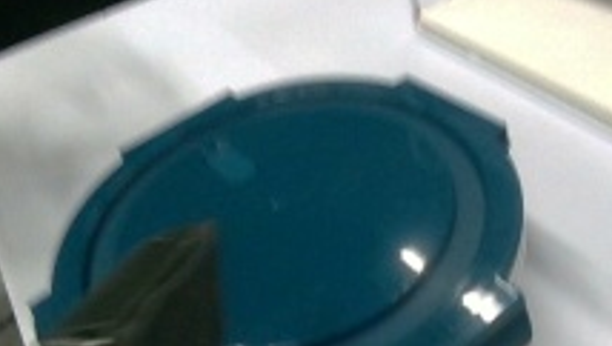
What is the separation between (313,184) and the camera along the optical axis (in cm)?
20.0

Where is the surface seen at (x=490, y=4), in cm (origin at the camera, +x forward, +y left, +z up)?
(38.1, -11.3, 10.2)

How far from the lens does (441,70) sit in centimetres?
36.4

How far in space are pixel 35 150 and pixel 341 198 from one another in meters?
0.26

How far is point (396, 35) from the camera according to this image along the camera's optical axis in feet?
1.33

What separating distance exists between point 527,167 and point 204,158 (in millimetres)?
152

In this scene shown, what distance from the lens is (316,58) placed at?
0.40 meters

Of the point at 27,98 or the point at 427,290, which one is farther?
the point at 27,98

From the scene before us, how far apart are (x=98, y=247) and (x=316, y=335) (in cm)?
8.4

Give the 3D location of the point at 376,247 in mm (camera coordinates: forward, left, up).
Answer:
(174, -20, -21)

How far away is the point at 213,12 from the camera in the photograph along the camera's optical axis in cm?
48.4

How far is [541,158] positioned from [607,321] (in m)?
0.10

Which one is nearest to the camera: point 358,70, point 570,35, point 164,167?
point 164,167

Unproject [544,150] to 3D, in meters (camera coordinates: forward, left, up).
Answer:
(0.292, -0.115, 0.011)

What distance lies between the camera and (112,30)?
1.623 feet

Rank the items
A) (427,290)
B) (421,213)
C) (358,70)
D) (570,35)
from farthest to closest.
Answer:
(358,70) > (570,35) > (421,213) > (427,290)

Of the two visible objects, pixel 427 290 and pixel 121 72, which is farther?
pixel 121 72

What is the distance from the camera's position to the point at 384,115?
0.712ft

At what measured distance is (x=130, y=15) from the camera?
50.7 centimetres

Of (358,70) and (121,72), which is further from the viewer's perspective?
(121,72)

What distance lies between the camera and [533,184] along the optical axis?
0.28 meters

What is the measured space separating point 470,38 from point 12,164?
0.896 feet

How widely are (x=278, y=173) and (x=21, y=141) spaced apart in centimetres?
24.8
